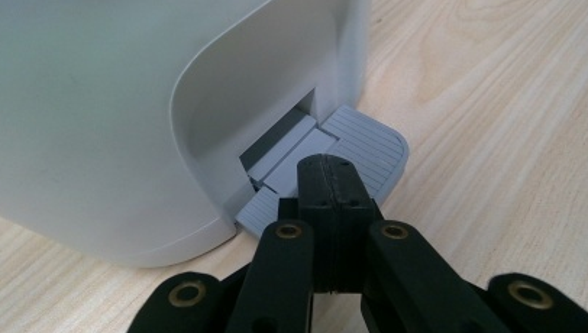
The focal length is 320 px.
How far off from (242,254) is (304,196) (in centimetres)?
5.2

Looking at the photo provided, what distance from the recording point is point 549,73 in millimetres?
149

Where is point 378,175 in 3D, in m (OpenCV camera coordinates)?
(0.032, 0.004, 0.118)

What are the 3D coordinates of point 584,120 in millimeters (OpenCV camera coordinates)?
(122, -19, 130)

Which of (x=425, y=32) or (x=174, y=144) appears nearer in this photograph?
(x=174, y=144)

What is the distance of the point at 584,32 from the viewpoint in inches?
6.37

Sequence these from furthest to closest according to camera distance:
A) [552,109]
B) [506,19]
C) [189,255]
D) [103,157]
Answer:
[506,19] > [552,109] > [189,255] > [103,157]

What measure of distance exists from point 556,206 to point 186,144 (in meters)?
0.127

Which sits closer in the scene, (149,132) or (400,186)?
(149,132)

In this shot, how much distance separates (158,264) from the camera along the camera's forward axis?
116mm

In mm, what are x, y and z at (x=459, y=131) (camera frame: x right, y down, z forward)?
(73, -16, 137)

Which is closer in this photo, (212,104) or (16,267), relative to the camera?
(212,104)

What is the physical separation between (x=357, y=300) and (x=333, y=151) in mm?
56

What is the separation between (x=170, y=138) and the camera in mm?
75

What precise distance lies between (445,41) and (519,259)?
0.125 m

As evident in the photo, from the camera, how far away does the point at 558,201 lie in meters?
0.112

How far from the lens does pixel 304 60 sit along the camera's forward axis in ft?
0.312

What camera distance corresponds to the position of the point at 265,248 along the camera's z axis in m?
0.065

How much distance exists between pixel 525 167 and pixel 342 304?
0.090 meters

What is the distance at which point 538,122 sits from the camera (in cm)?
13.3

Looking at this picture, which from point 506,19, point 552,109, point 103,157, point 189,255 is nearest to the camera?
point 103,157

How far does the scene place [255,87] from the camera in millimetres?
87

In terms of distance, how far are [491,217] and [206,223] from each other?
0.332ft
